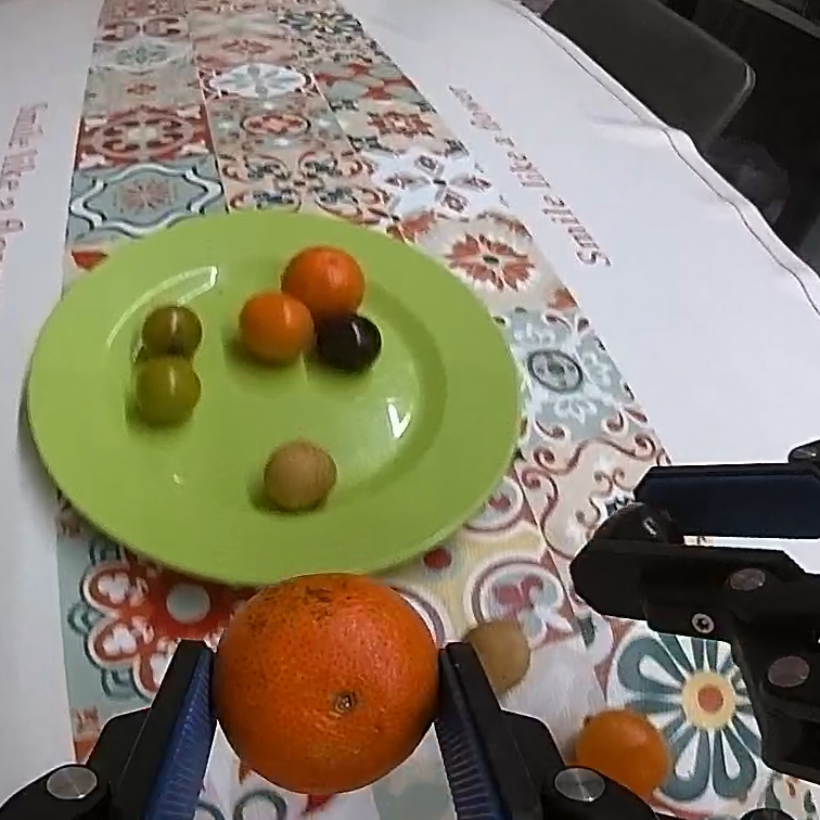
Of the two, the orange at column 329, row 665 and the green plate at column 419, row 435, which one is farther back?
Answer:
green plate
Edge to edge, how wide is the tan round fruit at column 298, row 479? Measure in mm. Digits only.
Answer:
27
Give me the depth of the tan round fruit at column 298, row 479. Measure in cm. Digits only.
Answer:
25.1
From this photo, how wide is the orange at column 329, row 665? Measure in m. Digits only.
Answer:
0.039
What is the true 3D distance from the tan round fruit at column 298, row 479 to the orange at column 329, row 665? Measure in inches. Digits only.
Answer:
5.8
